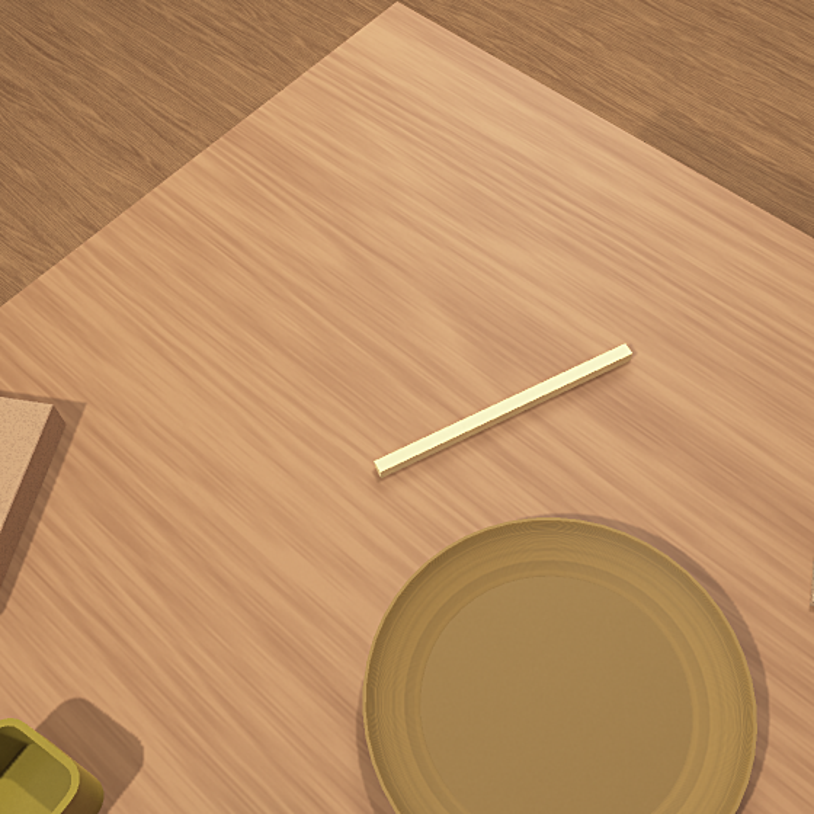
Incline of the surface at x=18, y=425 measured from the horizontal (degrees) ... 0 degrees
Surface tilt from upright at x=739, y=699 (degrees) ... 59 degrees
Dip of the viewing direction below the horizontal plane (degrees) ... 59 degrees
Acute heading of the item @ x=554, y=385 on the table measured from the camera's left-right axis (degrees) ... 27 degrees
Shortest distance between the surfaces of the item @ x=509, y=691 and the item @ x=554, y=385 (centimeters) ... 7.1 cm
